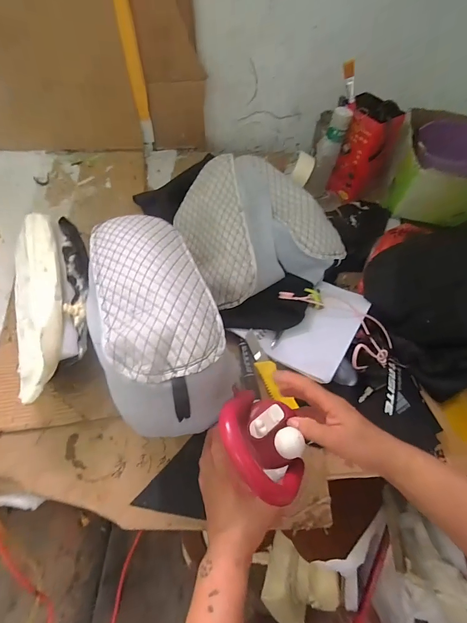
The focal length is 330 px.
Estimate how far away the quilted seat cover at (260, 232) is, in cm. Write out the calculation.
Opposite edges: (241, 155), (313, 284)
Physical size: about 28.9 cm
Size in pixels = sqrt((313 - 241)^2 + (284 - 155)^2) = 148 px
Depth = focal length * physical size / size in pixels = 330 * 28.9 / 148 = 64.4 cm
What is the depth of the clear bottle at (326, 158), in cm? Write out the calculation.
Opposite edges: (346, 105), (314, 197)
Physical size: about 22.5 cm
Size in pixels = sqrt((346 - 314)^2 + (197 - 105)^2) = 97 px
Depth = focal length * physical size / size in pixels = 330 * 22.5 / 97 = 76.5 cm
